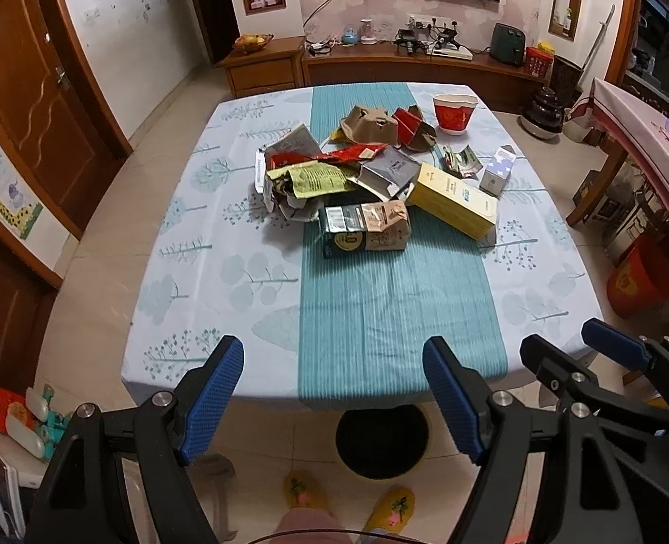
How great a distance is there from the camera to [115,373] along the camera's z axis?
93.2cm

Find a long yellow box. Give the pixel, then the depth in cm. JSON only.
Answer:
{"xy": [454, 199], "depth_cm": 32.3}

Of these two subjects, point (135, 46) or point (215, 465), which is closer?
point (215, 465)

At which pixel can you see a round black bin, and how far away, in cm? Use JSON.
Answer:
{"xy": [383, 440], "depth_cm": 66.1}

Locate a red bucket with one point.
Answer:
[640, 283]

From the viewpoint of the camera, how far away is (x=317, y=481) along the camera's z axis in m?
0.749

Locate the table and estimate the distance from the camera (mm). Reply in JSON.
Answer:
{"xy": [228, 287], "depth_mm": 347}

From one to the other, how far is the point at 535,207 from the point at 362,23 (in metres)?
1.996

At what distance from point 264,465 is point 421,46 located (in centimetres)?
236.3

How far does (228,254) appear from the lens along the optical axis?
374 millimetres

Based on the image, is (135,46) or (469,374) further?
(135,46)

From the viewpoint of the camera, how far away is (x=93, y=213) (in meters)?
1.493

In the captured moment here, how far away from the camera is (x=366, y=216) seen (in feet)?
1.093

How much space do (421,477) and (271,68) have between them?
6.765ft

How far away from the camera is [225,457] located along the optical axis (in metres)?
0.797

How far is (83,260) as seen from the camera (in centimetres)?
127.0

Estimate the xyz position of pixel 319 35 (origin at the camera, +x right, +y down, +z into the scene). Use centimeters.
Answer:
(-10.7, -168.3, 158.9)

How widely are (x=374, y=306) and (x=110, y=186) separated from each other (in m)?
2.197

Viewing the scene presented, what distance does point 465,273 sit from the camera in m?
0.332

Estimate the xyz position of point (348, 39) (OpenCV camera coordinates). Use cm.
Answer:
(9.9, -161.3, 157.5)

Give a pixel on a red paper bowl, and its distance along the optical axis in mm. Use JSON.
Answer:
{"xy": [455, 114], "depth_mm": 437}

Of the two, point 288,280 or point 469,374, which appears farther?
point 288,280

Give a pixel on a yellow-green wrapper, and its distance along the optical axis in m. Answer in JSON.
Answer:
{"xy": [316, 179], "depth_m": 0.340}
